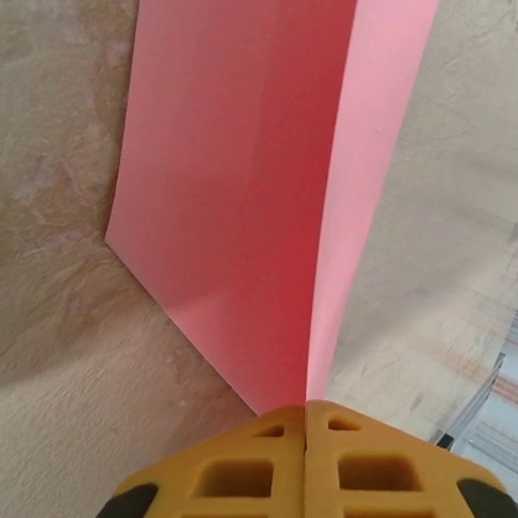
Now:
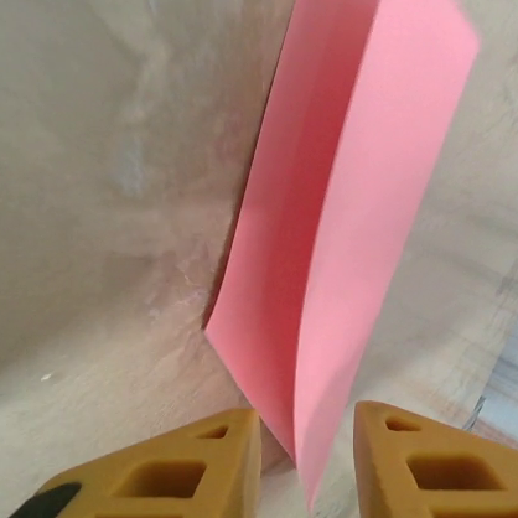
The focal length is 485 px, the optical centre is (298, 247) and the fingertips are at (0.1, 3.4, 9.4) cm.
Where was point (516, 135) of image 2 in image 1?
out of view
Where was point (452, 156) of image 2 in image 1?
[440, 66]
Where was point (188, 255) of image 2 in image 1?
[31, 180]
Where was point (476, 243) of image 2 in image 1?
[480, 182]
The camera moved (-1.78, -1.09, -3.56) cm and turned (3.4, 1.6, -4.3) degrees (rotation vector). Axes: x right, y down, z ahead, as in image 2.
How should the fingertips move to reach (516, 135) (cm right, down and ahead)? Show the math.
Same point in image 1: out of view, so can't triangulate
Depth by eye: about 27.7 cm
Right of the camera = (x - centre x) * depth / focal length = (516 - 298) * 27.7 / 485 = 12.5 cm
Down from the camera = (y - centre y) * depth / focal length = (135 - 247) * 27.7 / 485 = -6.4 cm
Offset = (right, down, depth) - fingertips = (12.5, -6.4, 27.7) - (0.1, 3.4, 9.4) = (12.4, -9.8, 18.3) cm
If I closed now, would that point be between the fingertips? no
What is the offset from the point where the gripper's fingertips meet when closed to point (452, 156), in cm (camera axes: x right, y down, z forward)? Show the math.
Same point in image 1: (440, 66)
Lens distortion: small
Without the rotation = (440, 66) rotated by (-3.4, -1.6, 4.3) degrees = (435, 110)
Parallax in y = 110 - 156 = -46 px
Pixels from centre = 110 - 247 = -137 px
Depth = (focal length * move down - pixels from centre * move ahead) / parallax = (485 * (-1.09) - (-137) * (-3.56)) / (-46) = (-528.65 - 487.72) / (-46) = -1016.37 / (-46) = 22.1 cm
Right of the camera = (x - centre x) * depth / focal length = (452 - 298) * 22.1 / 485 = 7.0 cm
Down from the camera = (y - centre y) * depth / focal length = (156 - 247) * 22.1 / 485 = -4.1 cm
Offset = (right, down, depth) - fingertips = (7.0, -4.1, 22.1) - (0.1, 3.4, 9.4) = (6.9, -7.5, 12.7) cm
If I closed now, would that point be between the fingertips? no
